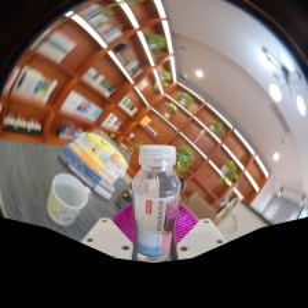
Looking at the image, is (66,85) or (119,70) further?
(119,70)

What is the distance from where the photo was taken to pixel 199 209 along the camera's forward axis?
3.317 feet

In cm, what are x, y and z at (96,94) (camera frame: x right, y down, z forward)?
(-81.9, -83.8, 140.6)

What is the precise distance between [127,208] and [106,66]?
1.702 meters

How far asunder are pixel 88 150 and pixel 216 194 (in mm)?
2587

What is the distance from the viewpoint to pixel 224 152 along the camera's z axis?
221.7 cm

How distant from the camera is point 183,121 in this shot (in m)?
2.416

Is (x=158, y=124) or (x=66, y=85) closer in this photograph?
(x=66, y=85)

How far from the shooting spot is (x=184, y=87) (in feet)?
7.404

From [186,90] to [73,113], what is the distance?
7.472 ft

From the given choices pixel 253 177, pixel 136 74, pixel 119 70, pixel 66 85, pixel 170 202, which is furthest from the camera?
pixel 253 177

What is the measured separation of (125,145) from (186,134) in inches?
53.54

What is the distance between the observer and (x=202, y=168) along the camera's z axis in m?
2.306

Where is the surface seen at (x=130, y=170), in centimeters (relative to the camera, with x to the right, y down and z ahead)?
(-56.1, 37.1, 265.9)

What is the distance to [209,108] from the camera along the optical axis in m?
2.216

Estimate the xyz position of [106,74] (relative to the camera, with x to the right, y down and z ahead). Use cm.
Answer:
(-66.4, -108.0, 129.0)

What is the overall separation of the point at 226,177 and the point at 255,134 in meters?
1.091

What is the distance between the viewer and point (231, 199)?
3.778ft

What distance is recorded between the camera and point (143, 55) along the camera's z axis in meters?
1.377

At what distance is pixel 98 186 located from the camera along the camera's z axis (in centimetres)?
35.5

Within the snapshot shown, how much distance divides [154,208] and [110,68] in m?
1.762

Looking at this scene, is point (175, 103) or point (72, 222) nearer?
point (72, 222)

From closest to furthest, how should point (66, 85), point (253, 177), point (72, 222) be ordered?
point (72, 222), point (66, 85), point (253, 177)
